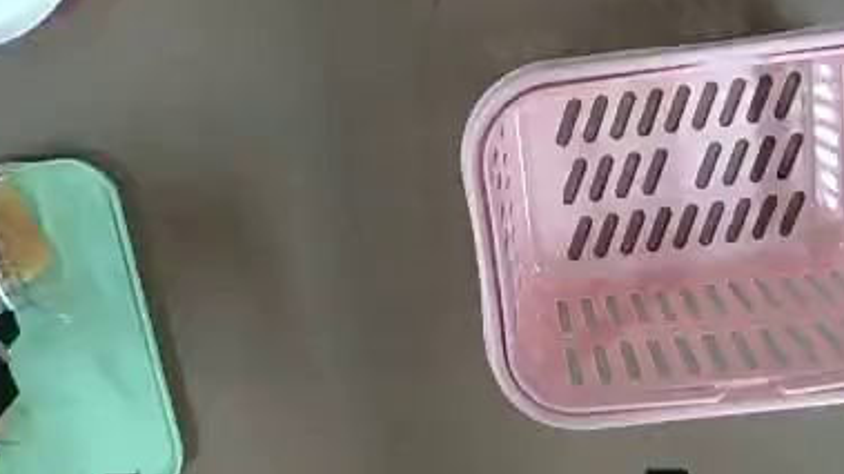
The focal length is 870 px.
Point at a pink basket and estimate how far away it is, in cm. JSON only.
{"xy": [727, 228], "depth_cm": 59.1}
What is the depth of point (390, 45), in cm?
57.4
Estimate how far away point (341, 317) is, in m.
0.62
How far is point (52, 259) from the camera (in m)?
0.60
